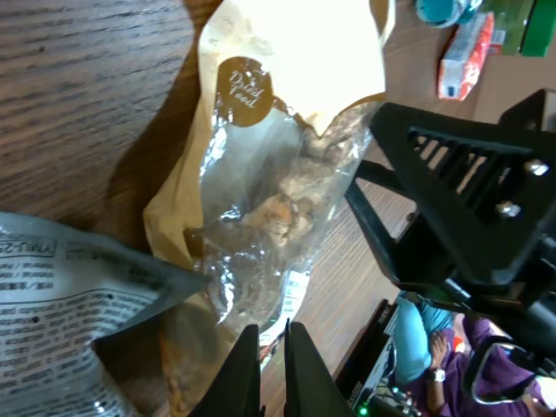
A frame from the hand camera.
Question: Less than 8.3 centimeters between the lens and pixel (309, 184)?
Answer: nope

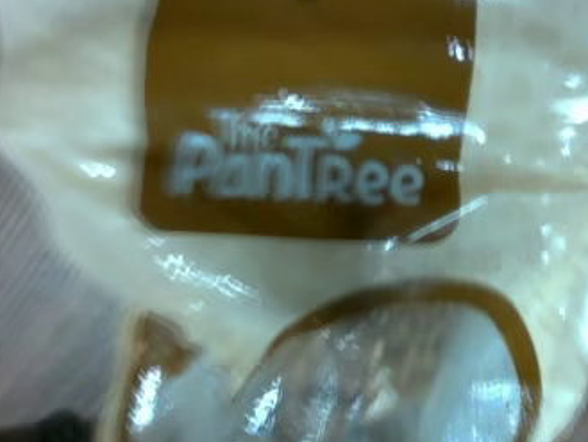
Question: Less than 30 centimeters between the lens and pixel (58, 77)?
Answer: yep

